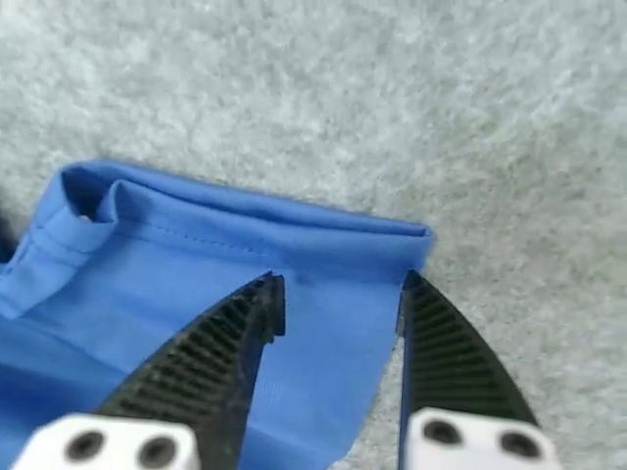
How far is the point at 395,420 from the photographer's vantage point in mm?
163

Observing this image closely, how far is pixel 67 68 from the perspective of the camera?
0.11 m

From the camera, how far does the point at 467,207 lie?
11.3 centimetres

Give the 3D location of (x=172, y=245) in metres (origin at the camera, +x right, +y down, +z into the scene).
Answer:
(-0.040, 0.005, 0.133)

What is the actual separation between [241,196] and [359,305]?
0.05 metres

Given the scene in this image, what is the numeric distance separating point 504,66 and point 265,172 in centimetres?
5.9

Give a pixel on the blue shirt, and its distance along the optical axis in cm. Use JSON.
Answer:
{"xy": [196, 264], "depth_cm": 13.6}

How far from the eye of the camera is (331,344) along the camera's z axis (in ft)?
0.48

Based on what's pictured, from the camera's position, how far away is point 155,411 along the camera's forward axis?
82 mm

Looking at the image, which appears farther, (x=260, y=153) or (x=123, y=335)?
(x=123, y=335)

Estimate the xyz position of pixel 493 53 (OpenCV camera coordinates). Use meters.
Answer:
(0.039, -0.037, 0.093)

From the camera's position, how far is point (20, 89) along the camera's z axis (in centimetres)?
11.0

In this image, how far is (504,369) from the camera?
0.09 metres

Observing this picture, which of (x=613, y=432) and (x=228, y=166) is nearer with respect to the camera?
(x=228, y=166)

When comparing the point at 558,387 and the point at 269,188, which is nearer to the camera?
the point at 269,188

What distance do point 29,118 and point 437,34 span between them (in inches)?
3.97

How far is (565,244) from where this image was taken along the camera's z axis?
0.379 feet

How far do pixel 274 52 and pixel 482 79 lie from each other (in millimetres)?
45
